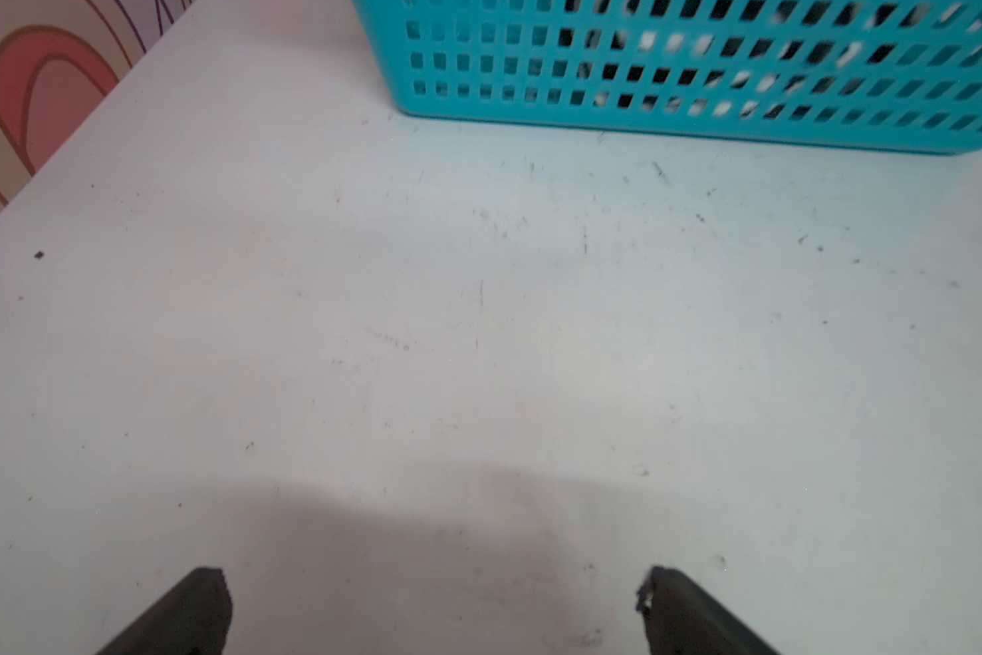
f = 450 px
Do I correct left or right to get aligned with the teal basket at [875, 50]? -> right
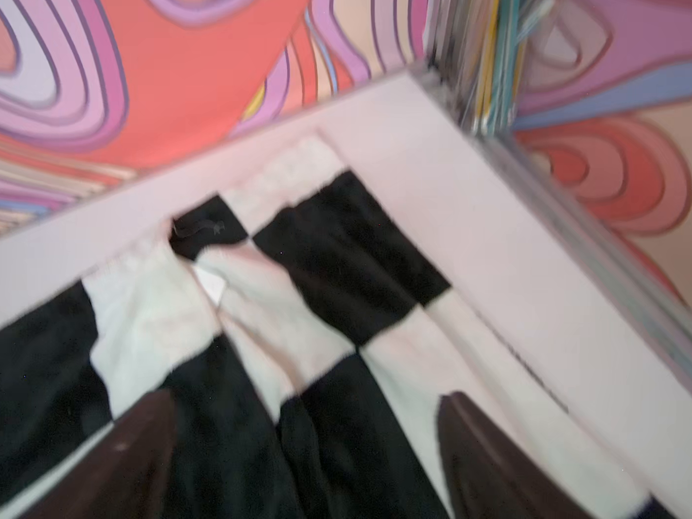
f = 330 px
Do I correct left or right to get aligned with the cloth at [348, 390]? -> right
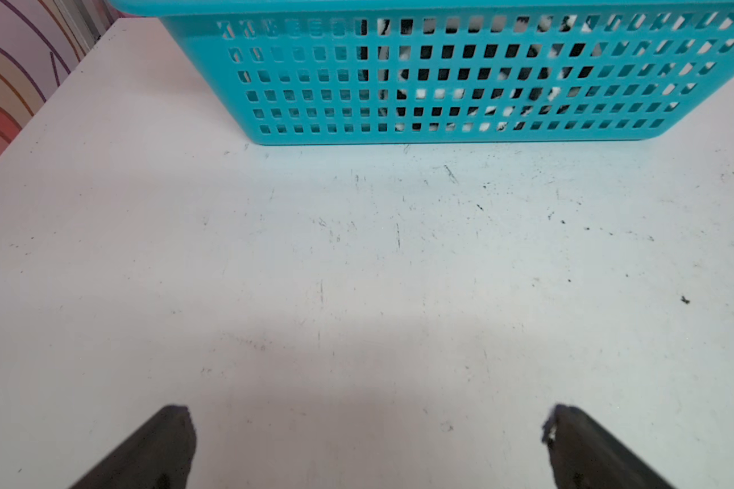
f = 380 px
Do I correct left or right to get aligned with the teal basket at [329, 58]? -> left
